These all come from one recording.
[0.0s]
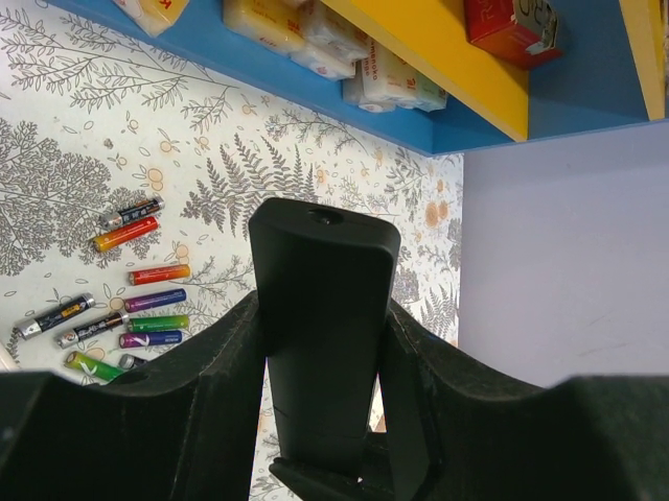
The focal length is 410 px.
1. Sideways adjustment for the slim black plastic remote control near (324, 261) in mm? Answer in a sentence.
Measured sideways from the fingers, the position of the slim black plastic remote control near (324, 261) is 1 mm to the right.
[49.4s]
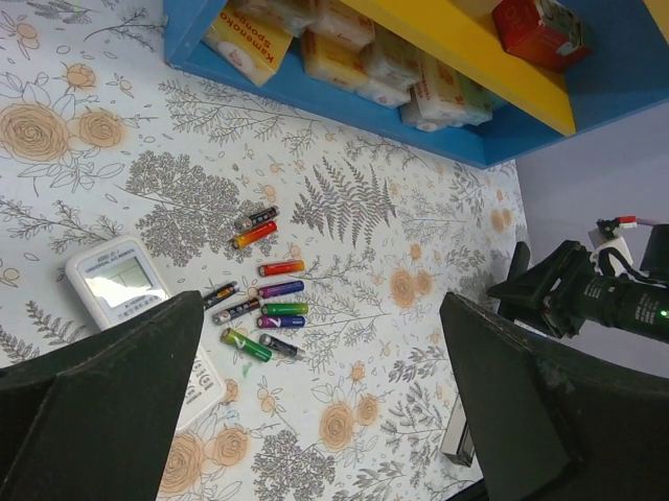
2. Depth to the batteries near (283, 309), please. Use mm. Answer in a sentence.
Measured from the camera, the batteries near (283, 309) are 347 mm away.
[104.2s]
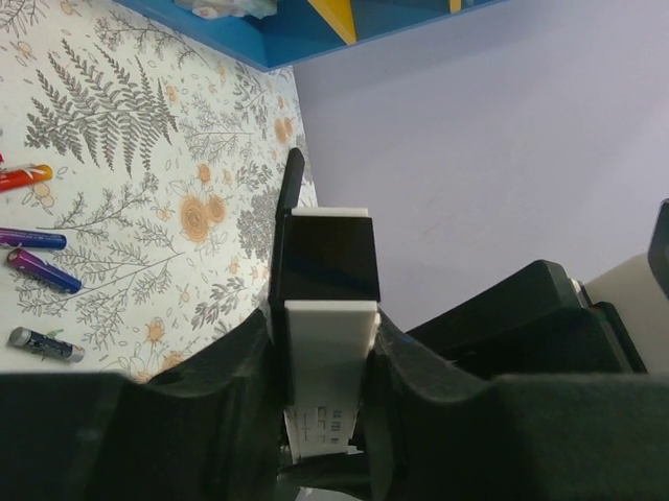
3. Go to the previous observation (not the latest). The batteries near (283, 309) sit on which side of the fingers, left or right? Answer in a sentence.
Compared with the jaws, the batteries near (283, 309) are off to the left.
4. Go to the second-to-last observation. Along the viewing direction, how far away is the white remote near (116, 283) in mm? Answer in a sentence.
The camera depth at the white remote near (116, 283) is 254 mm.
